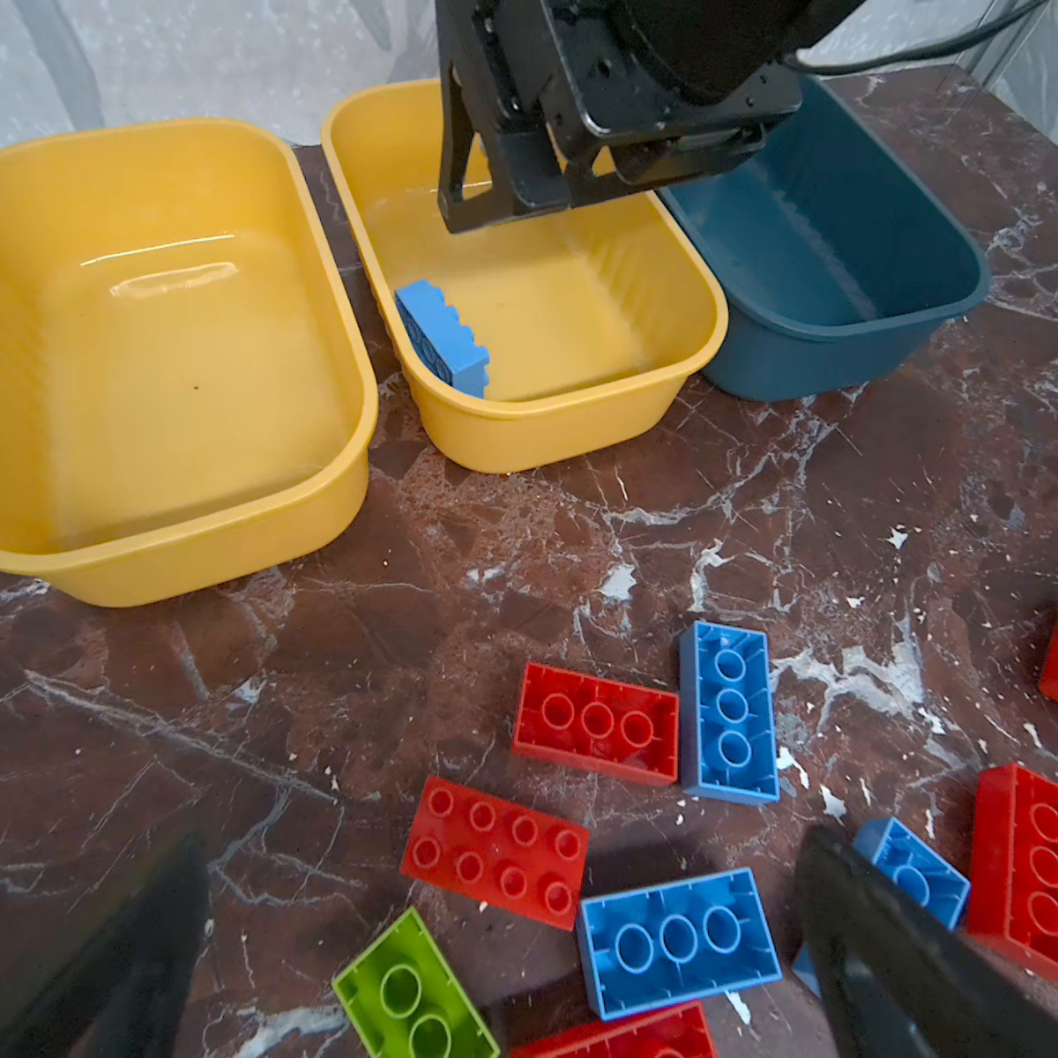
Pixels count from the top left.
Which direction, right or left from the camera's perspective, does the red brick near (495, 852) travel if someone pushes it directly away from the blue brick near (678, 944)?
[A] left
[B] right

A

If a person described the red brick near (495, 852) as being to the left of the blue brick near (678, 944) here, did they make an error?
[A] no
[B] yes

A

